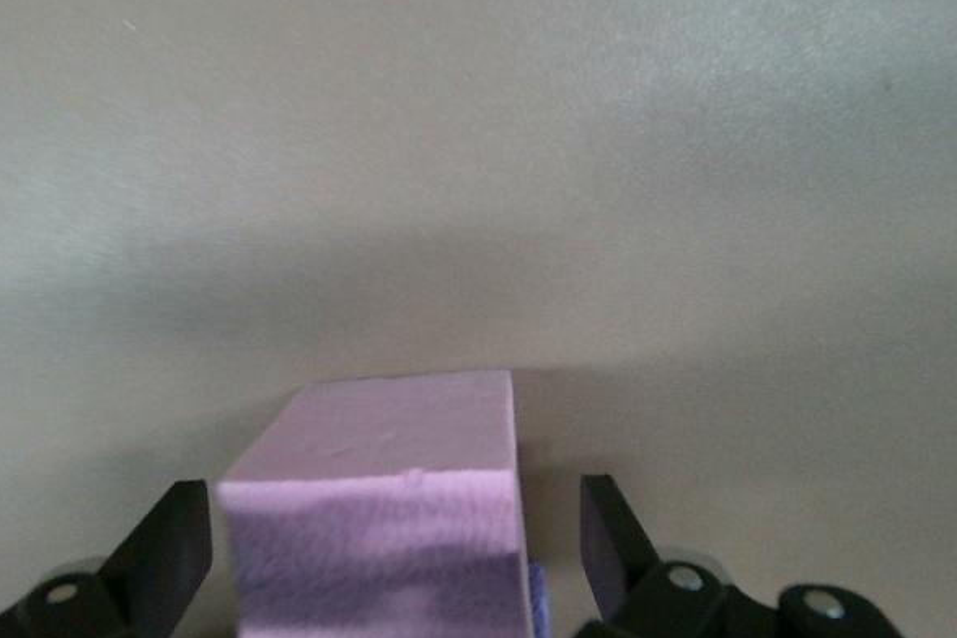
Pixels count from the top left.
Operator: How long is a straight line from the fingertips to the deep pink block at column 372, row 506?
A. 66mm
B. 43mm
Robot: B.
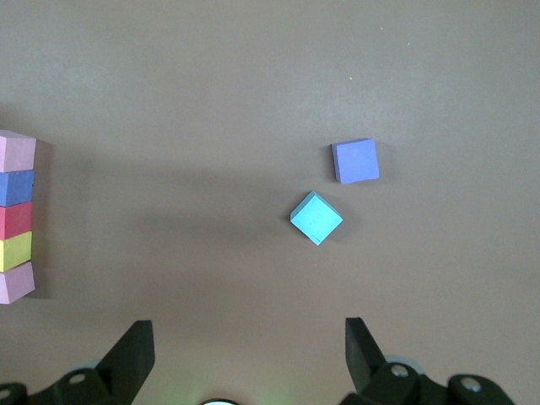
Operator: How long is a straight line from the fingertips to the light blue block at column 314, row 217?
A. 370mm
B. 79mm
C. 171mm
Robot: A.
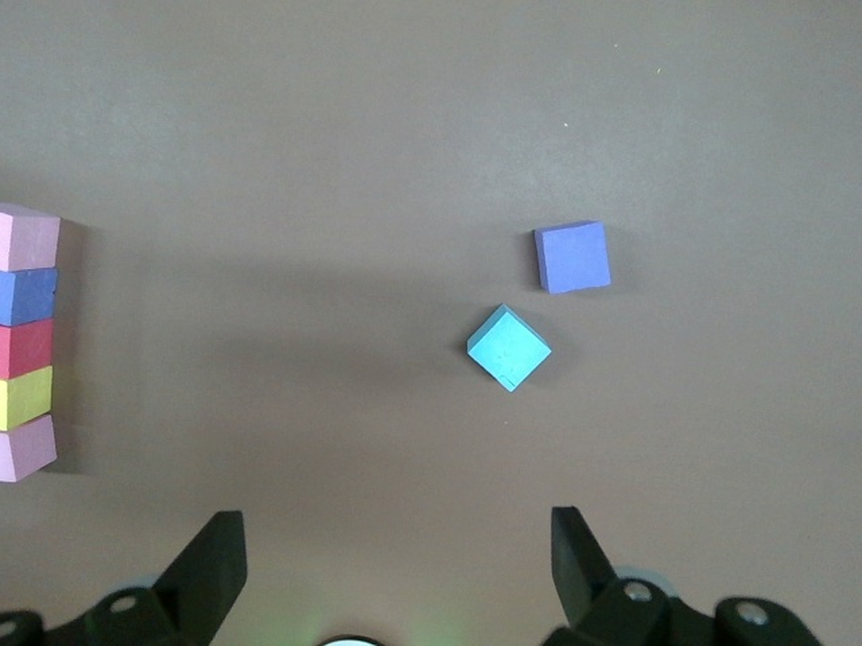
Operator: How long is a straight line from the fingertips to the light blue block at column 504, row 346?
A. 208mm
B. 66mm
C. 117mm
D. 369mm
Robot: D.
